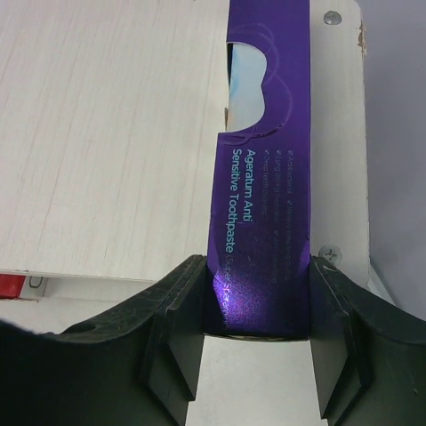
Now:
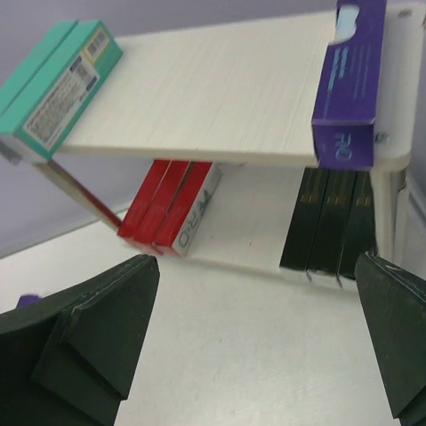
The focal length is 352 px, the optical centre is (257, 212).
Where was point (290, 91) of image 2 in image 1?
[176, 153]
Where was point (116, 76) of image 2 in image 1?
out of view
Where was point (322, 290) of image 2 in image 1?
hidden
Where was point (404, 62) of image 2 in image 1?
[342, 112]
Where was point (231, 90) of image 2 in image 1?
[72, 142]
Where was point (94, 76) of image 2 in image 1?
out of view
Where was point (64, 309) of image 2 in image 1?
on the gripper
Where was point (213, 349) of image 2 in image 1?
hidden
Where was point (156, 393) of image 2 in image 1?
out of view
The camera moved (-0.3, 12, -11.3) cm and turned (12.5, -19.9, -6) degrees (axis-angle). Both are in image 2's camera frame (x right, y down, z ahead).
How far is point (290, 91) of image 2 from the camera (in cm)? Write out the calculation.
Same point in image 1: (176, 153)
Lens distortion: small
With the camera's turn undone = (176, 153) rotated by (-12.5, 19.9, 6) degrees = (303, 230)
Parallax in y = 230 - 91 = 139 px
Pixels from centre = 230 - 212 = 18 px
Depth = (focal length * move down - pixels from centre * move ahead) / parallax = (352 * 12 - 18 * (-11.3)) / 139 = (4224 - (-203.4)) / 139 = 4427.4 / 139 = 31.9 cm
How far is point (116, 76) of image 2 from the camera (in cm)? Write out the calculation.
Same point in image 1: out of view, so can't triangulate
Depth by eye ~ 42.0 cm
